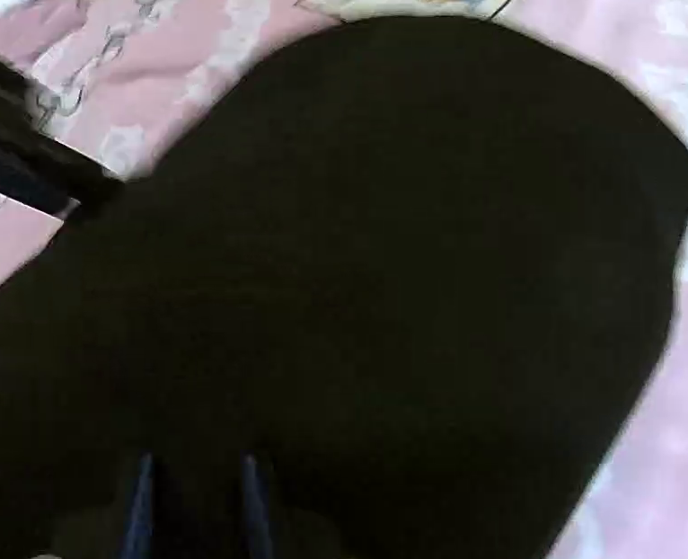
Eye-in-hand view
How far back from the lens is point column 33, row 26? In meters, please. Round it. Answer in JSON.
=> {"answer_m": 0.61}
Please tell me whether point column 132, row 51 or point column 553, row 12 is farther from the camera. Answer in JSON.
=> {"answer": "point column 132, row 51"}
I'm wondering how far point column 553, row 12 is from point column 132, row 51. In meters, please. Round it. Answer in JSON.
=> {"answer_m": 0.41}
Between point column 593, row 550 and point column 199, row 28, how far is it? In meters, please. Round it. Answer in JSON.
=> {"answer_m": 0.52}
